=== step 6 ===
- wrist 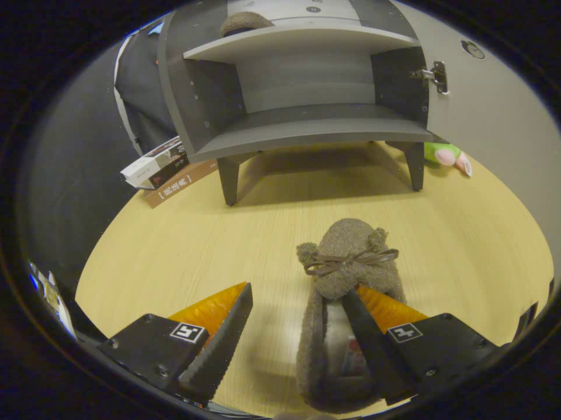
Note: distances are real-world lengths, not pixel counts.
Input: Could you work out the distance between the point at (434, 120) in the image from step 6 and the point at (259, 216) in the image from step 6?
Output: 12.0 inches
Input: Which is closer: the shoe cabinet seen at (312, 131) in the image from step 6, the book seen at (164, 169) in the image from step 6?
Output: the shoe cabinet
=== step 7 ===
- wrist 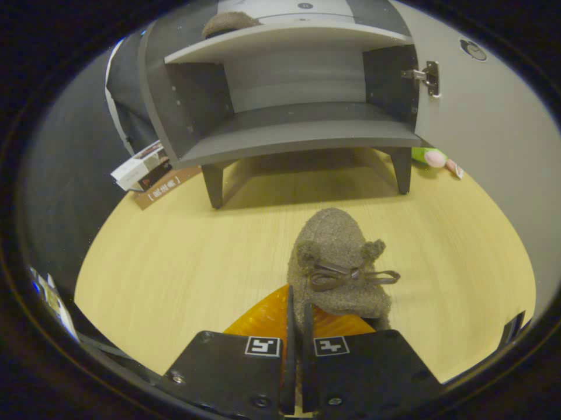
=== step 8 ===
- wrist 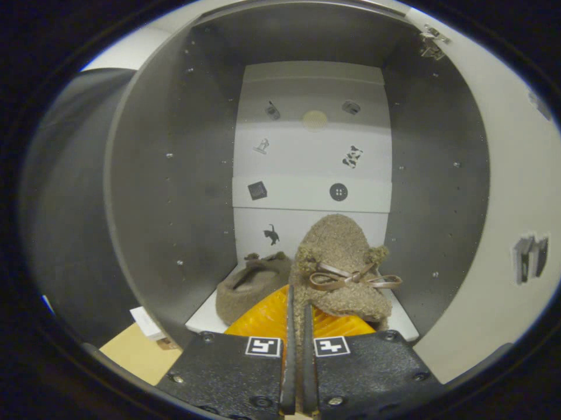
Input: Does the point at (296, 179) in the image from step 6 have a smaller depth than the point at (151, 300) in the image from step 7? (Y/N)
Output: N
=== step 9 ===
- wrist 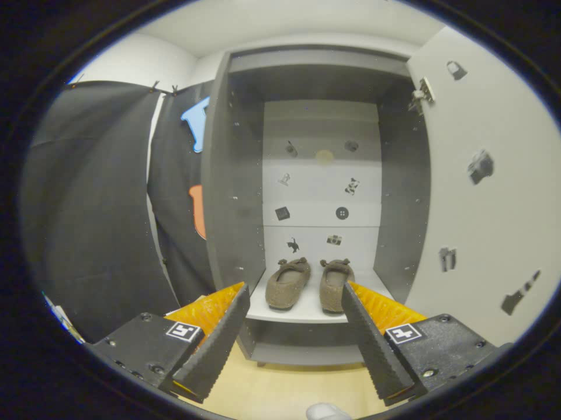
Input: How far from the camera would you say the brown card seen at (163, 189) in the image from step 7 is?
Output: 16.2 inches
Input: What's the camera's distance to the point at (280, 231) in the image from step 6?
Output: 10.3 inches
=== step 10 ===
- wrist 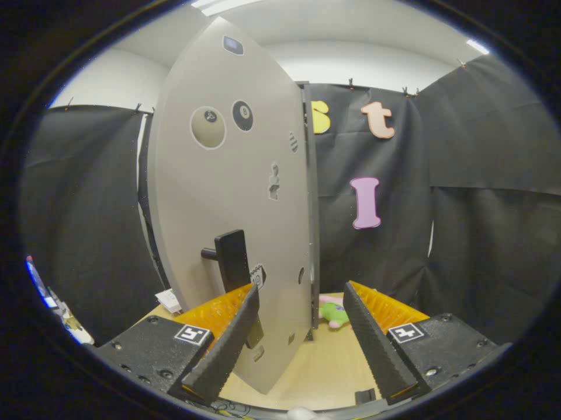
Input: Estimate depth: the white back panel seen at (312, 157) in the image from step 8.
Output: 15.2 inches
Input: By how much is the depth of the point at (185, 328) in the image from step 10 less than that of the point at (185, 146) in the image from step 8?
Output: 6.8 inches
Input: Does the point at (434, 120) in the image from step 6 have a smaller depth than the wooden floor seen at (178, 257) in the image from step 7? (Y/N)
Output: Y
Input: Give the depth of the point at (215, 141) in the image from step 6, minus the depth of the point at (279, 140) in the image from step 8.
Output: -5.2 inches
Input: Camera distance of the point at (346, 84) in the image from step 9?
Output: 15.5 inches
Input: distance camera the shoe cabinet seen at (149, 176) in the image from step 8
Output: 7.2 inches
